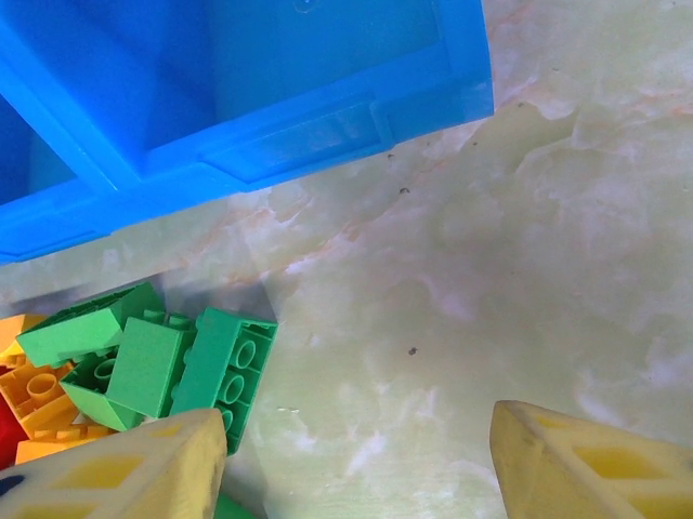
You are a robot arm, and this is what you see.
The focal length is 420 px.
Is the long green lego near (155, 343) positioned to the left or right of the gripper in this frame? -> left
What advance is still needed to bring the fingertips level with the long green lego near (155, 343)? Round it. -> roughly 8 cm
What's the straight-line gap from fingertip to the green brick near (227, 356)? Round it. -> roughly 9 cm
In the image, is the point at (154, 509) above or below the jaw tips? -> below
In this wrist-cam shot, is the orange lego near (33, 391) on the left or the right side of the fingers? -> left
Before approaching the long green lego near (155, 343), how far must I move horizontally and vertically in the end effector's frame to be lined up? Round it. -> left 9 cm, then down 4 cm
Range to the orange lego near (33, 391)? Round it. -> roughly 22 cm
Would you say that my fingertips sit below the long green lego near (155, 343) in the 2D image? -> yes
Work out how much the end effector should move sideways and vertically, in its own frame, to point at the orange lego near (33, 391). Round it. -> left 17 cm, then down 8 cm
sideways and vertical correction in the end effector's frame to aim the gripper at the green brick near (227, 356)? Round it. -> left 5 cm, then down 4 cm
